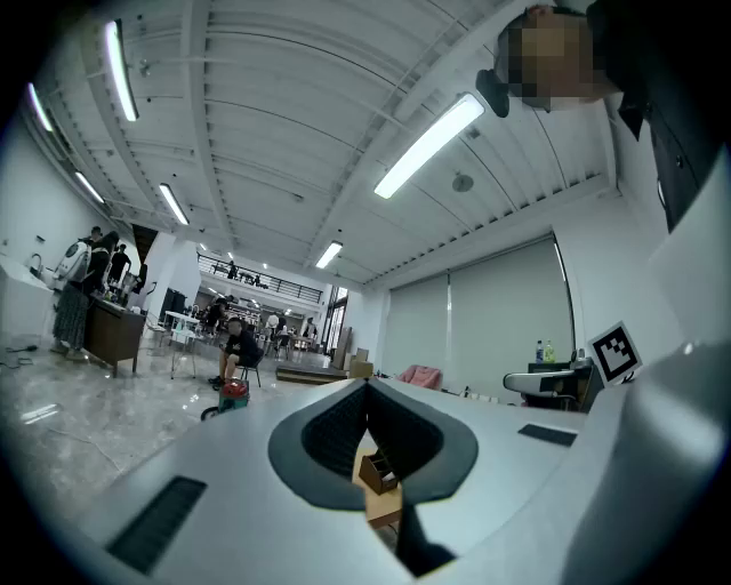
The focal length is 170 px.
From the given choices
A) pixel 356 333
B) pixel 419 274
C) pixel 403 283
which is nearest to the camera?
pixel 419 274

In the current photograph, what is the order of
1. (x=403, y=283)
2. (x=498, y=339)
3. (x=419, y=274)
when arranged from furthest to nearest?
1. (x=403, y=283)
2. (x=419, y=274)
3. (x=498, y=339)

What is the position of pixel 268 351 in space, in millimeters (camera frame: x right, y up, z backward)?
(-2479, -1514, -4154)

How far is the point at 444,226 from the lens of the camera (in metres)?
2.307

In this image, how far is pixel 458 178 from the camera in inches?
48.91

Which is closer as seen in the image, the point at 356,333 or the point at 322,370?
the point at 322,370

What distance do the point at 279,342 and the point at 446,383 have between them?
388.1 cm

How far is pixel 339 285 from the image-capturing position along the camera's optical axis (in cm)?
467.8

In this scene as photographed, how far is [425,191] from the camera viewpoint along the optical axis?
1804mm

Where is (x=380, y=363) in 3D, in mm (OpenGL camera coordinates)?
(425, -1599, -3803)

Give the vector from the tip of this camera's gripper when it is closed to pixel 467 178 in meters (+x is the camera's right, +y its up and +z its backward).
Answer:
(0.912, 1.067, -1.099)

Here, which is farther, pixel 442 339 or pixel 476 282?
pixel 442 339

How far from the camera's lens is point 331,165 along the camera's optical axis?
163.0 centimetres

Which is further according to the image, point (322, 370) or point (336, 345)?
point (336, 345)

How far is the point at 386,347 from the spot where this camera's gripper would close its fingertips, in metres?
3.926

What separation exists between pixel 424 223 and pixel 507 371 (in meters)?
2.279

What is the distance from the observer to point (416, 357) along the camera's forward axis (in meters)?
3.027

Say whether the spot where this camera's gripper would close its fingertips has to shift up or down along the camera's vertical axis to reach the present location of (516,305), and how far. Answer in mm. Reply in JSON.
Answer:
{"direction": "down", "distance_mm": 90}

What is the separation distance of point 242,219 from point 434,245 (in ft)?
11.459

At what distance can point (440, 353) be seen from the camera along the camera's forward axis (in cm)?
261.7

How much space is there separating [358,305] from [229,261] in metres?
4.214

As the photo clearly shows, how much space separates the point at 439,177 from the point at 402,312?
2.689 m

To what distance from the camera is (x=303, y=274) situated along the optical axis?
4275mm

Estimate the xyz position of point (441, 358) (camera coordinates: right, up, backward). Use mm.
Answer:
(1280, -1035, -2569)

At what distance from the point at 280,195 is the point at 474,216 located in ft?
8.854

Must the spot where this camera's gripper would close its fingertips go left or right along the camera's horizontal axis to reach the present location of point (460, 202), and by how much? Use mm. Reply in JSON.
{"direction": "right", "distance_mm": 1217}

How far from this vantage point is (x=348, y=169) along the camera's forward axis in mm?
1672
